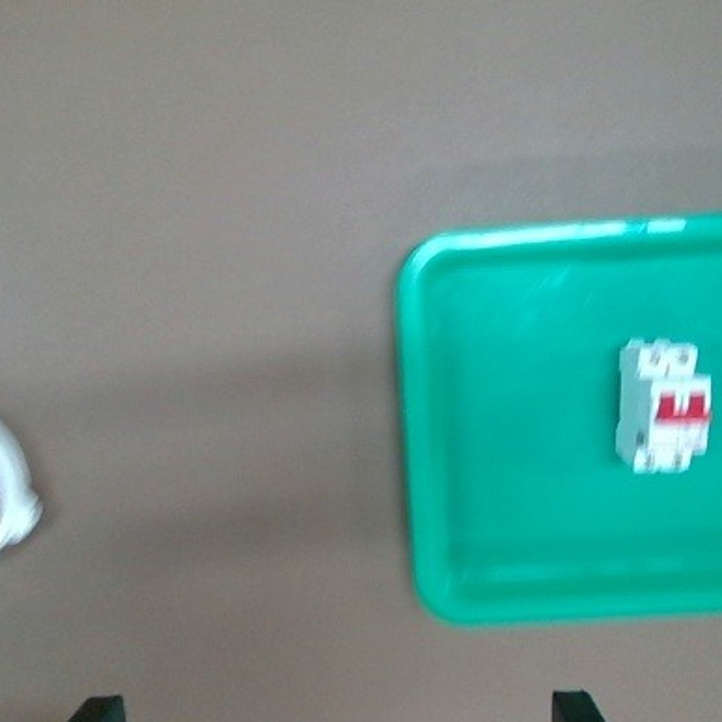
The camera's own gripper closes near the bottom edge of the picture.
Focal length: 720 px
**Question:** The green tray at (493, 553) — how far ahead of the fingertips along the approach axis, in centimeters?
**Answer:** around 34.8 centimeters

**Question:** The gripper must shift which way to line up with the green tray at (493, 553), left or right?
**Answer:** right

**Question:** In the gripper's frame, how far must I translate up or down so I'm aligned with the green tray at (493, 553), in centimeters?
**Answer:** down by 6.0 centimeters

